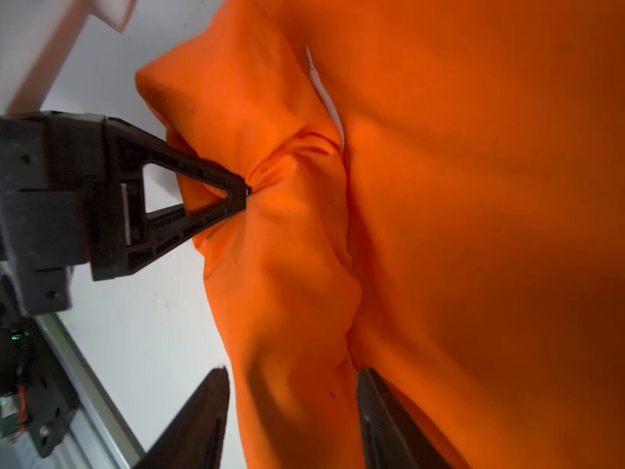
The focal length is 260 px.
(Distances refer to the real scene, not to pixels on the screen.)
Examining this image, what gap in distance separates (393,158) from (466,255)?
6.0cm

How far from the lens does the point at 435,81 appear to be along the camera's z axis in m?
0.145

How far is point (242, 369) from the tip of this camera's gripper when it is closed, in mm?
35

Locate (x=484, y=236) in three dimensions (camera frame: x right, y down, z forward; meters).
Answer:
(0.085, 0.001, 0.139)

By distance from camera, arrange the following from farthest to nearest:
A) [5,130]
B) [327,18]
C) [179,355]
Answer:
[179,355], [327,18], [5,130]

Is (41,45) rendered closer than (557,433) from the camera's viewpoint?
Yes

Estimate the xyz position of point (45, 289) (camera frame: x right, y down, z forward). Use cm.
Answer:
(-9.8, 1.9, 8.8)

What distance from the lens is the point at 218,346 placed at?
0.190 metres

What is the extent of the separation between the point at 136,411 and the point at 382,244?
0.794 feet

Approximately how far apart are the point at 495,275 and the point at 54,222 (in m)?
0.191

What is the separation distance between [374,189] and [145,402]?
243 mm

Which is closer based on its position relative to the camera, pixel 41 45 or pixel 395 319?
pixel 41 45

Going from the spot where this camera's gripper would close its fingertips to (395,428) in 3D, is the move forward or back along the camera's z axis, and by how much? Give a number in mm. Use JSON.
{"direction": "back", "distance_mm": 27}

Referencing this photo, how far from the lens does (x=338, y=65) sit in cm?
15.8

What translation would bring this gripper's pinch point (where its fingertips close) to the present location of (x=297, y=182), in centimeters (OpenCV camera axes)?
(0.0, -7.4, 3.5)

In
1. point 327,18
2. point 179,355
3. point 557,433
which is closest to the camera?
point 557,433

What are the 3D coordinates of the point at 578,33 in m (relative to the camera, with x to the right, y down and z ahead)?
(0.121, -0.086, 0.131)

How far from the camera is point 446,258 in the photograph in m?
0.144

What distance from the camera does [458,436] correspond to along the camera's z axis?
14.3 centimetres

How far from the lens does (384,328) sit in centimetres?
15.3

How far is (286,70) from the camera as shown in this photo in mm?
128

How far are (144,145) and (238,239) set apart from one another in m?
0.065

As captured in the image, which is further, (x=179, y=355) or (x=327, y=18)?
(x=179, y=355)

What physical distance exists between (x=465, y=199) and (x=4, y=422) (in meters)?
0.448

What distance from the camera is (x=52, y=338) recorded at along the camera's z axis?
0.253m

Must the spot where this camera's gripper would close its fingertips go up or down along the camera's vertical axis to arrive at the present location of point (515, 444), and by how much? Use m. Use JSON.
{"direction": "down", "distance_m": 0.044}

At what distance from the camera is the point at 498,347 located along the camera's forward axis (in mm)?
139
